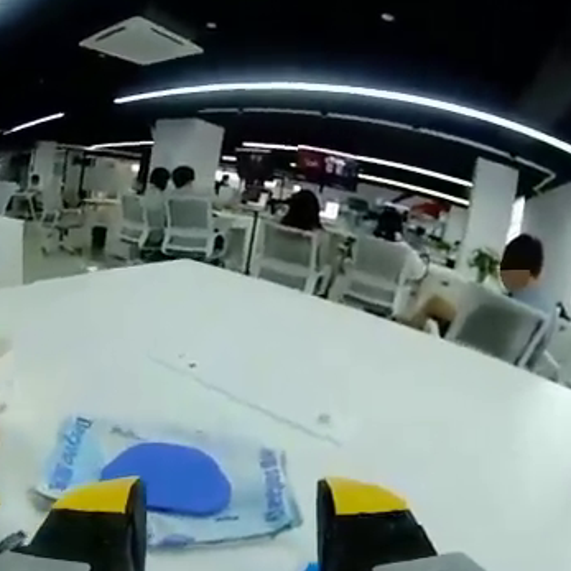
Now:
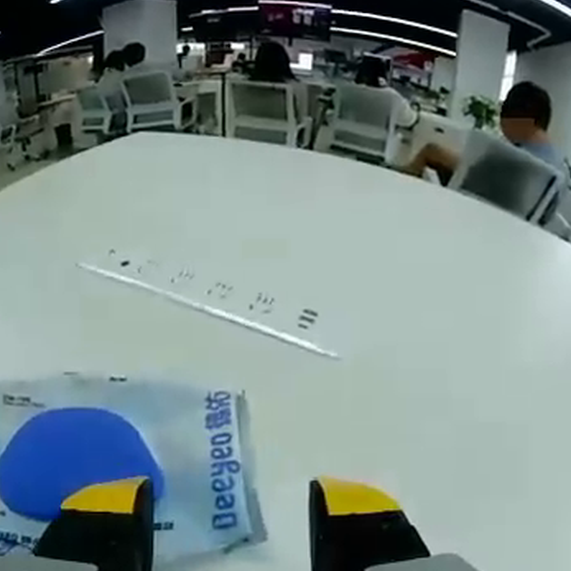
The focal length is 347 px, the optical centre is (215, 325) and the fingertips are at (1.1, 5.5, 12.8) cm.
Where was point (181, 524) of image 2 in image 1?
[244, 517]
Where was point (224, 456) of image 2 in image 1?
[274, 481]
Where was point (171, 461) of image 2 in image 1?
[239, 482]
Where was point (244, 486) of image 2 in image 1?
[287, 496]
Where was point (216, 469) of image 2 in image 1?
[269, 487]
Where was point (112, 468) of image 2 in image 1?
[199, 484]
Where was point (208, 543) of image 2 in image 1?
[261, 529]
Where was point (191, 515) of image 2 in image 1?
[251, 512]
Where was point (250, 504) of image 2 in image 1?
[291, 505]
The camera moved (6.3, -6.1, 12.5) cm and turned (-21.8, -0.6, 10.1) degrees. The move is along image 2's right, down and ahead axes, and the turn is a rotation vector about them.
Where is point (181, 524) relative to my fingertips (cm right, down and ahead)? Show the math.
In image 1: (244, 517)
Lens distortion: significant, but it mostly cancels in the depth
Without the rotation = (244, 517) rotated by (21.8, 0.6, -10.1) degrees = (263, 362)
Disparity in y = 362 - 524 = -162 px
Pixels from centre = 362 - 325 = 37 px
Depth = (focal length × move down - pixels from centre × move ahead) / disparity = (347 × (-6.1) - 37 × 12.5) / (-162) = (-2116.7 - 462.5) / (-162) = -2579.2 / (-162) = 15.9 cm
Right of the camera ≈ -1.8 cm
Down from the camera ≈ 10.4 cm
Offset = (right, down, depth) - fingertips = (-1.8, 10.4, 15.9) - (1.1, 5.5, 12.8) = (-2.9, 4.9, 3.1) cm
Would the fingertips close on that exact spot? no
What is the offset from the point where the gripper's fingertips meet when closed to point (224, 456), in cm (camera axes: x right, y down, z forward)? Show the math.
In image 1: (274, 481)
Lens distortion: too large to triangulate
Depth by eye ≈ 18.4 cm
Right of the camera ≈ 0.5 cm
Down from the camera ≈ 7.3 cm
Offset = (right, down, depth) - fingertips = (0.5, 7.3, 18.4) - (1.1, 5.5, 12.8) = (-0.6, 1.8, 5.6) cm
Would the fingertips close on that exact spot? no
